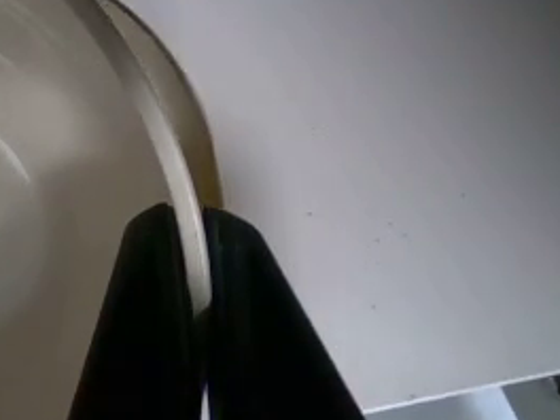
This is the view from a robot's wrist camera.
Q1. If I'm looking through this camera, how far away is the surface at (463,372)? In millimeters, please.
A1. 196 millimeters

Q2. is the camera less than 400 millimeters away from the surface at (410,73)
True or false?
A2. true

Q3. Let me know the depth of the surface at (457,234). In millimeters, please.
A3. 205 millimeters

Q4. The surface at (446,143) — depth? In millimeters, please.
A4. 210 millimeters

Q5. Length of the straight line joining the surface at (412,149) and the surface at (463,372)? In millimeters, please.
A5. 63 millimeters

